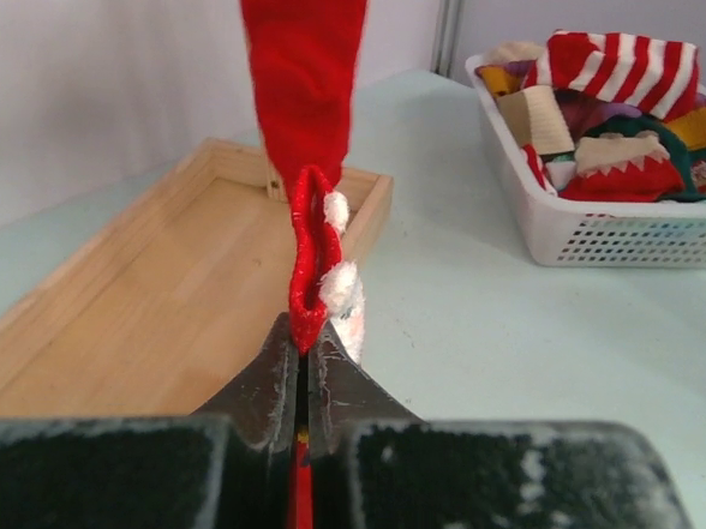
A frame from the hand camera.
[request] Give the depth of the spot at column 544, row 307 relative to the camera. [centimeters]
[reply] It's about 50.4 centimeters away.
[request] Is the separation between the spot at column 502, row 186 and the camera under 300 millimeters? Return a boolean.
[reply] False
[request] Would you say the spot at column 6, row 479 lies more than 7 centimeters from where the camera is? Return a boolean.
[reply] False
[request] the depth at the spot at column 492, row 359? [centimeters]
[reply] Estimated at 45.5 centimeters.
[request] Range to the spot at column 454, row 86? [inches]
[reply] About 34.3 inches from the camera.
